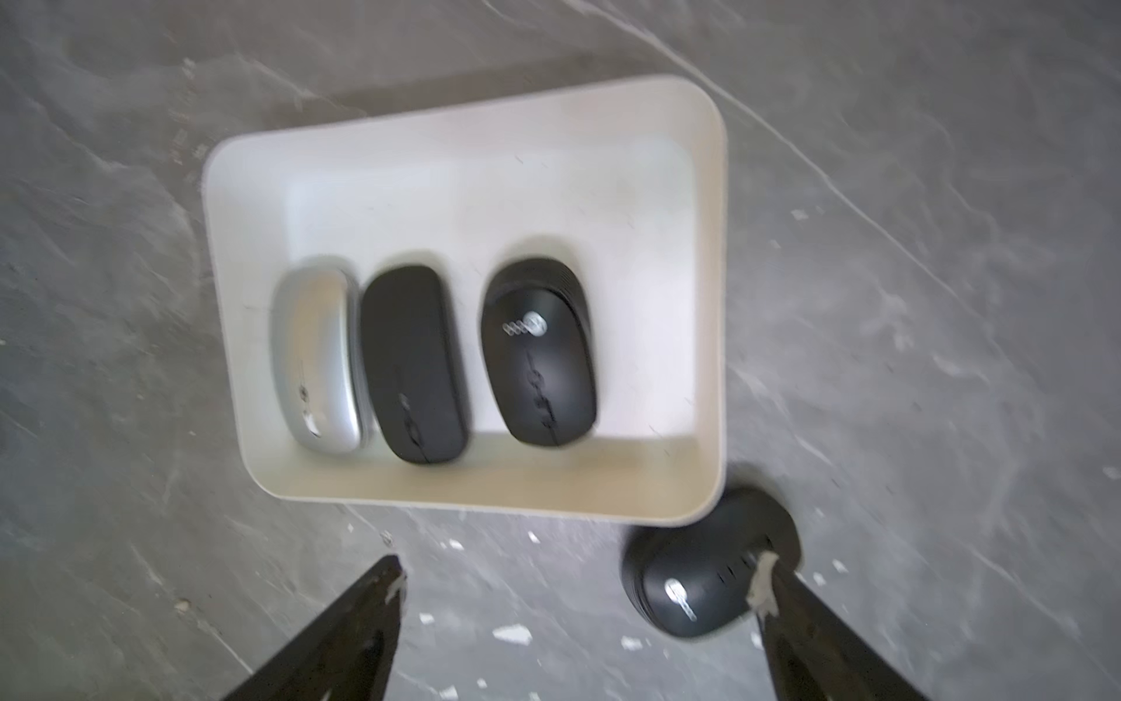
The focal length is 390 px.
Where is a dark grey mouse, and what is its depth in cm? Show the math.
Pixel: (690, 565)
Edges: (630, 600), (794, 529)
Apparent size = sqrt((794 - 630)**2 + (600 - 529)**2) = 179 px
Actual size ~ 9.5 cm
Distance = focal length * actual size / apparent size = 390 * 9.5 / 179 = 20.7 cm
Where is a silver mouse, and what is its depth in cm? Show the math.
Pixel: (313, 334)
Edges: (306, 267), (329, 453)
Apparent size = sqrt((329 - 306)**2 + (453 - 267)**2) = 187 px
Actual size ~ 11.4 cm
Distance = focal length * actual size / apparent size = 390 * 11.4 / 187 = 23.8 cm
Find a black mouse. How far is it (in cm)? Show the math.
Pixel: (535, 332)
Edges: (484, 357), (590, 348)
Apparent size = sqrt((590 - 484)**2 + (357 - 348)**2) = 106 px
Actual size ~ 5.7 cm
Distance = focal length * actual size / apparent size = 390 * 5.7 / 106 = 21.0 cm
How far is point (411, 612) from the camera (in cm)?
27.6
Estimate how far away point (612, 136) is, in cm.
20.9
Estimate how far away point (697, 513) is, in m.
0.20
